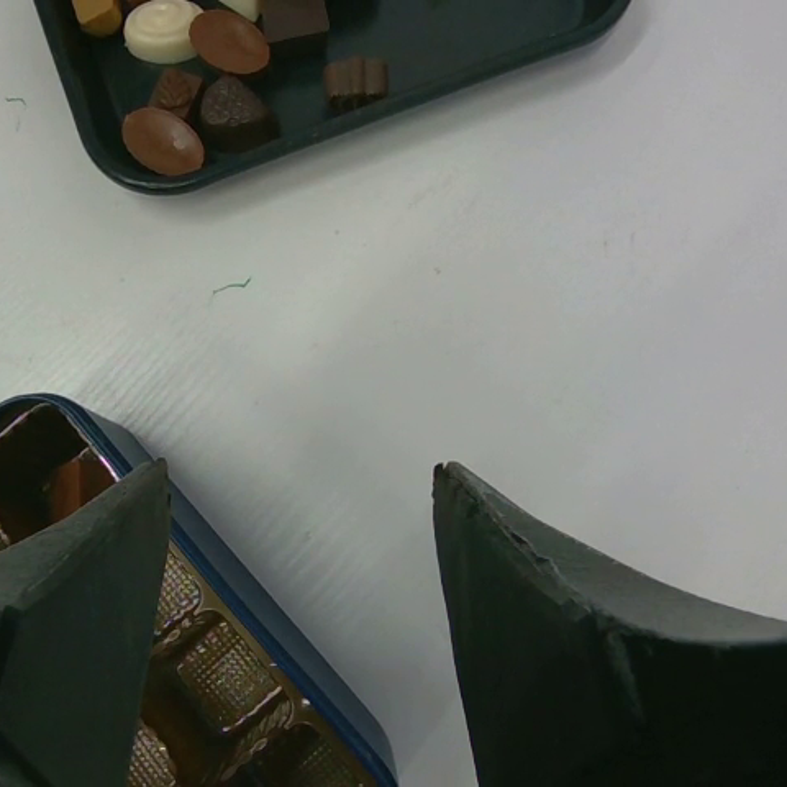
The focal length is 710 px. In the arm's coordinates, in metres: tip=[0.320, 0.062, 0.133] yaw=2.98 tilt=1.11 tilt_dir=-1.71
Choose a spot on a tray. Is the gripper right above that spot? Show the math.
Tray: pixel (446, 41)
Spot straight below the gripper: (316, 513)
Gap right in the image ≈ 0.057 m
Gap up in the image ≈ 0.203 m
Image right, in the arm's axes = (cos(yaw), sin(yaw)) = (cos(2.98), sin(2.98)) = (-0.987, 0.161)
Image up, in the arm's axes = (-sin(yaw), cos(yaw)) = (-0.161, -0.987)
Move = gap right × image right + gap up × image up = 0.057 × (-0.987, 0.161) + 0.203 × (-0.161, -0.987) = (-0.089, -0.191) m
New position = tip + move = (0.320, 0.062) + (-0.089, -0.191) = (0.231, -0.129) m
Distance to move = √((-0.089)² + (-0.191)²) = 0.211 m
Lined up (within 0.02 m)? 0.211 ≥ 0.02, so no
